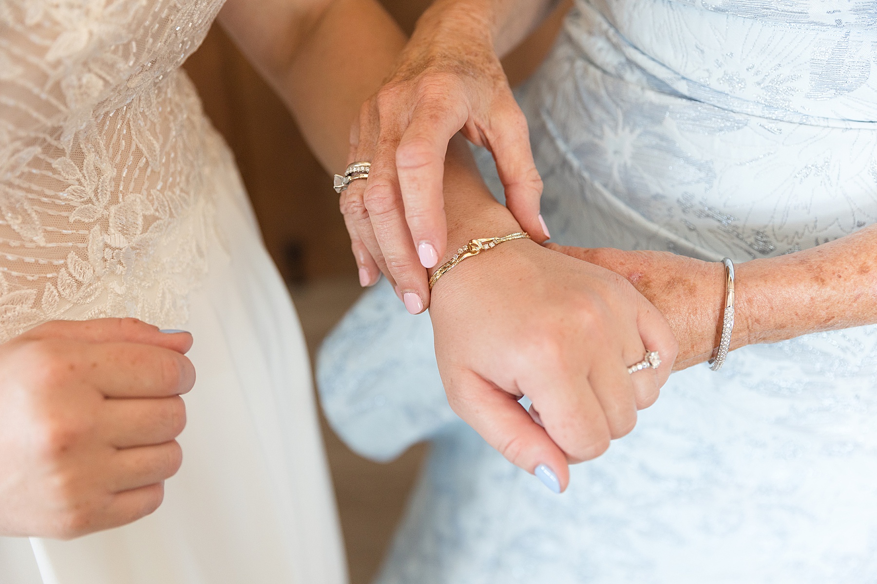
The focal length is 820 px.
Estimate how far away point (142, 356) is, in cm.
34.0
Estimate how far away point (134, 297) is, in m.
0.430
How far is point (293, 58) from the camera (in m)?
0.534
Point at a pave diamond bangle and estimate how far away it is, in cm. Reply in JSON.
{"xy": [725, 317], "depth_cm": 41.0}
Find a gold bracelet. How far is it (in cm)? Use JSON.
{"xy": [473, 251], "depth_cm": 41.1}
